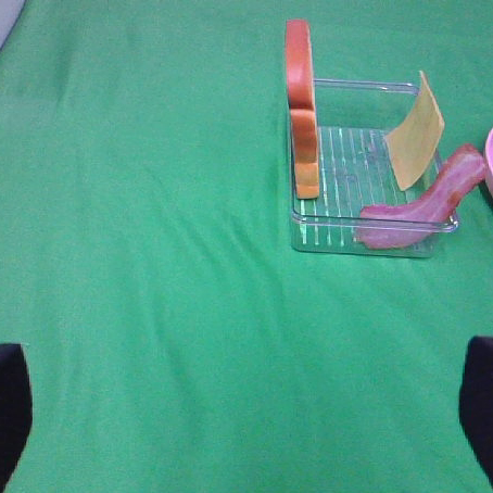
> does the tool need to go right to center on the bacon at (463, 171)
Reply YES or NO.
YES
> how far in front of the tool tip is the bacon at (463, 171), along the approach
[mm] Roughly is fine.
316 mm
